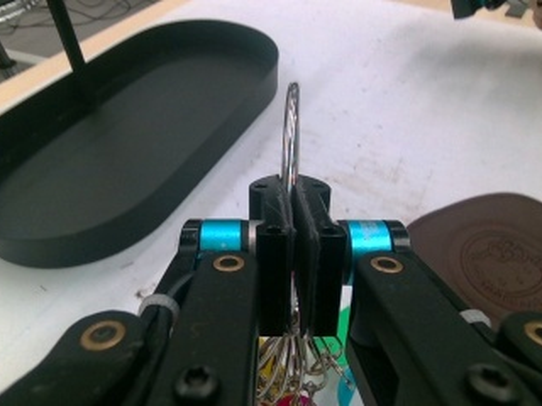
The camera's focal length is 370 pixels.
the spot at pixel (x=105, y=139) camera distance (mm) = 293
the tray at (x=99, y=153) camera distance (mm) = 282
the pouch at (x=527, y=261) camera distance (mm) = 193
the spot at pixel (x=154, y=44) camera distance (mm) = 371
the spot at pixel (x=49, y=293) camera distance (mm) = 204
the spot at pixel (x=49, y=142) camera distance (mm) = 288
